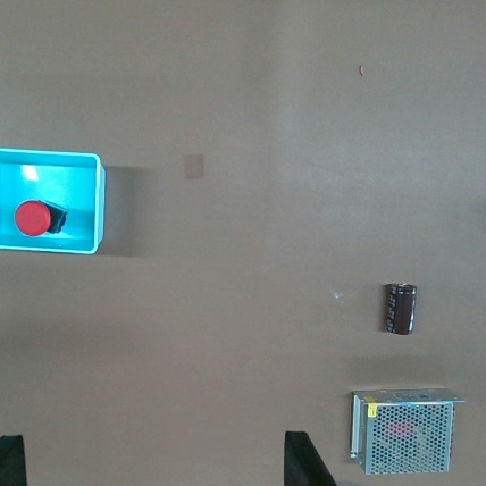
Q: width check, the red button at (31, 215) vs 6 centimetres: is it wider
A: no
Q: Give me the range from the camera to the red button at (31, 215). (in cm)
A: about 47.3 centimetres
